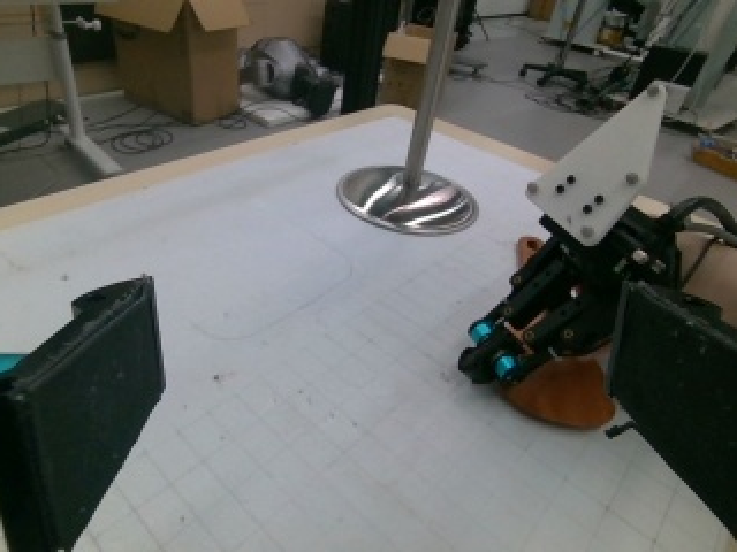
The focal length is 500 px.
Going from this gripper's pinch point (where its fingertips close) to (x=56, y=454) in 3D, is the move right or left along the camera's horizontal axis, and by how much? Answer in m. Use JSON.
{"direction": "left", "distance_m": 0.038}

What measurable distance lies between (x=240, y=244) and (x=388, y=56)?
2485 millimetres

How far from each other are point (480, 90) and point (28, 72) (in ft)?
8.509

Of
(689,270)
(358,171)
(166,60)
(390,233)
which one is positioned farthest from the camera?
(166,60)

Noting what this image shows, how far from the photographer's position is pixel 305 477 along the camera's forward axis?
0.852 feet

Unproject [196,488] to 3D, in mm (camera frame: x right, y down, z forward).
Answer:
(-86, 107, 245)

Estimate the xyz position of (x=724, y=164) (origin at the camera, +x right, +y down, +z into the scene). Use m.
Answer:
(1.764, -0.557, 2.595)

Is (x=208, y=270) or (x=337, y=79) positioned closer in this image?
(x=208, y=270)

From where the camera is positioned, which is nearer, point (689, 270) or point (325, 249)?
point (689, 270)

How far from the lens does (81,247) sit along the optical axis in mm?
389

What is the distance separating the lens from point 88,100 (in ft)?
7.619

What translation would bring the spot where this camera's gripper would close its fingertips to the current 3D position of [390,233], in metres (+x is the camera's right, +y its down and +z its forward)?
(0.018, -0.047, 0.357)

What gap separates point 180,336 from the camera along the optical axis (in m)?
0.327

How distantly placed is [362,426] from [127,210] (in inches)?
11.89

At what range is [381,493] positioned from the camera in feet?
0.851

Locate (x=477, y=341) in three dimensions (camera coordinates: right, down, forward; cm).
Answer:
(7.0, 4.2, 32.9)

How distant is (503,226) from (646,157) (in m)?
0.265

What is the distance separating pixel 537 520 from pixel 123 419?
0.248m

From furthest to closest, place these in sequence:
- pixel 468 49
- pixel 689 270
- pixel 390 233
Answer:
pixel 468 49 > pixel 390 233 > pixel 689 270

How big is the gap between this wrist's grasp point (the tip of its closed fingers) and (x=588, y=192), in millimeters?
187

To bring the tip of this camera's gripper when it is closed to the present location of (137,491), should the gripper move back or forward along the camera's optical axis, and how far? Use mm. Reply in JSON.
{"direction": "forward", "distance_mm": 125}

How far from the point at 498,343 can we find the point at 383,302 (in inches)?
3.96

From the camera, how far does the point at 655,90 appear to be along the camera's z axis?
0.857ft

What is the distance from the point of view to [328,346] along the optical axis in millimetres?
339

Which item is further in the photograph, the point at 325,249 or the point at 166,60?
the point at 166,60

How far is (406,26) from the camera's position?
298.8 centimetres

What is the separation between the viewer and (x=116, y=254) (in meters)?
0.388
